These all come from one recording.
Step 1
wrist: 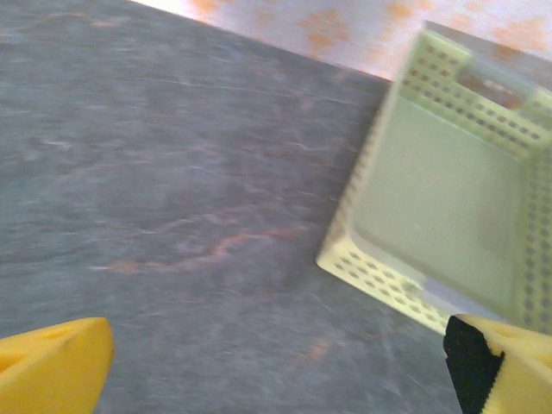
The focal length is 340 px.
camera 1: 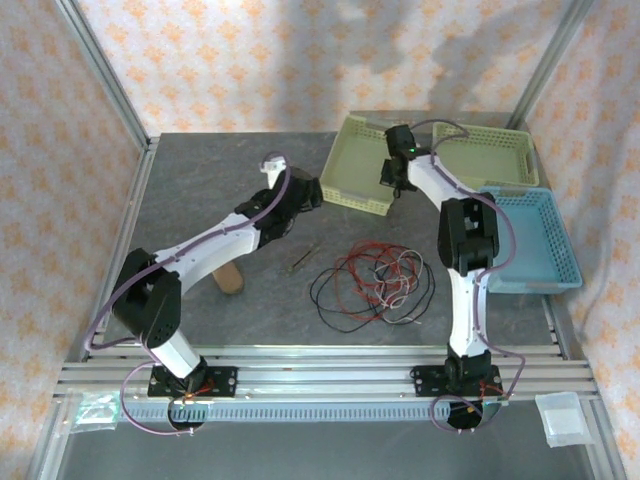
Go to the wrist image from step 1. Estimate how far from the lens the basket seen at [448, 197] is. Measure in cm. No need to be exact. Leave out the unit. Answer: 36
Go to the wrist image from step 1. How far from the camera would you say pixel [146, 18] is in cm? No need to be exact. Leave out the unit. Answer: 39
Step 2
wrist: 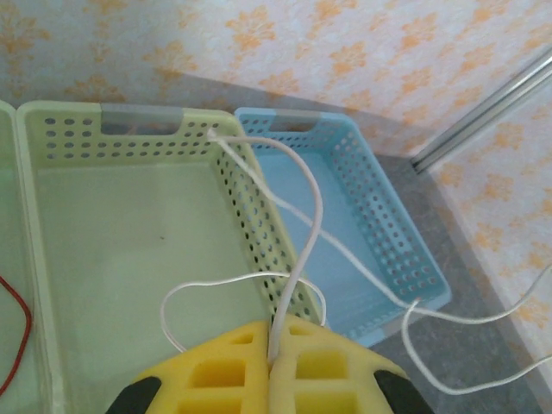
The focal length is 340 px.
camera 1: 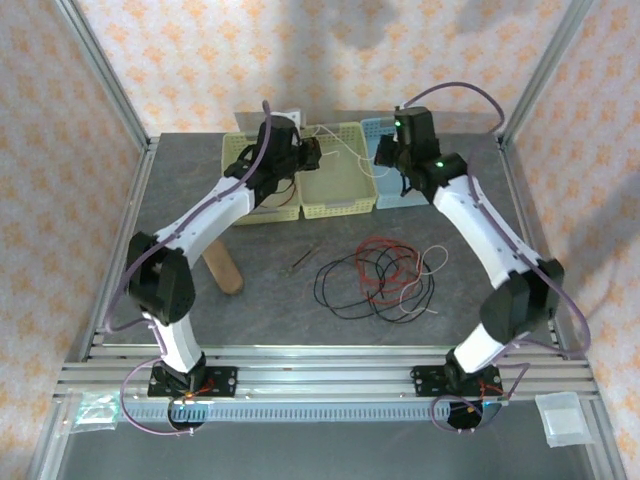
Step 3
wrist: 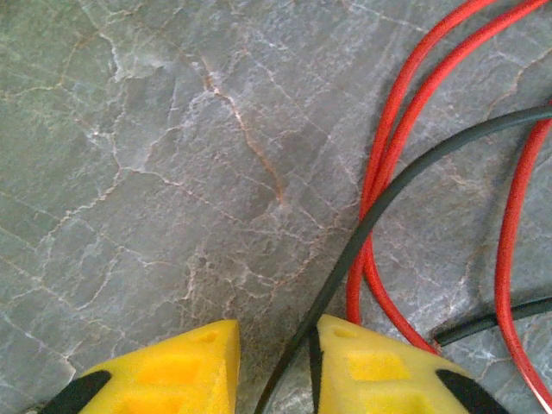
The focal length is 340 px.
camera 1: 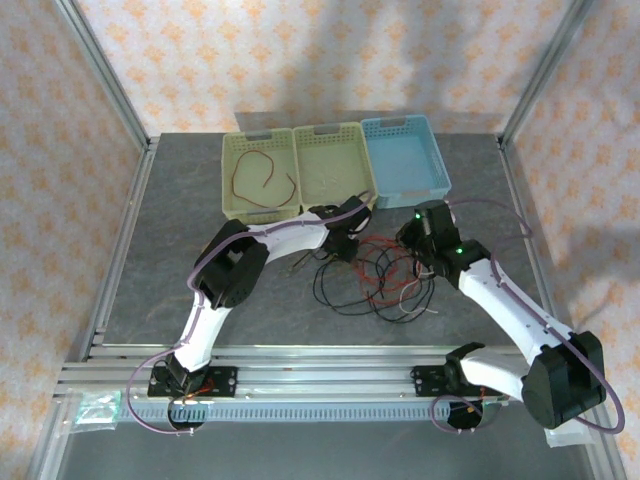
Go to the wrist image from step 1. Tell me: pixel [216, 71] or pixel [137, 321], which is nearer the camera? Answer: pixel [137, 321]
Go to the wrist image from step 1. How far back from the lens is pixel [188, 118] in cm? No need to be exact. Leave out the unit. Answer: 33
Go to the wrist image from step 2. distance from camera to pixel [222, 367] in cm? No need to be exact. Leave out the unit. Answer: 7
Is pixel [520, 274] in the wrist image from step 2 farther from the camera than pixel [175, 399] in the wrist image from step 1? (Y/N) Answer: Y.
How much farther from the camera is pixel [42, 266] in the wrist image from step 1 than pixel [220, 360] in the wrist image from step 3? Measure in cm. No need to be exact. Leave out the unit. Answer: 18
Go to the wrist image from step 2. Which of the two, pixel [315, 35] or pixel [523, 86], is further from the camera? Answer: pixel [523, 86]
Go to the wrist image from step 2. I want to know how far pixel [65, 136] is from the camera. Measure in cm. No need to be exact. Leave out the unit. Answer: 31
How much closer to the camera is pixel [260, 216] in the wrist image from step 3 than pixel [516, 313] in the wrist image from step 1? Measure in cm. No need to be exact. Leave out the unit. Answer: 22
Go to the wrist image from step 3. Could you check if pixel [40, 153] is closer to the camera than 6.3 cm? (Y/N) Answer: N.
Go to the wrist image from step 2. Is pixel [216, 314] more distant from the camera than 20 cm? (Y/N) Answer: Y.
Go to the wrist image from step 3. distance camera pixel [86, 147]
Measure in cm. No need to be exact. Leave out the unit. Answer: 9
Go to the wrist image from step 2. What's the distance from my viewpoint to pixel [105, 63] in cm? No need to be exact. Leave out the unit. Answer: 35
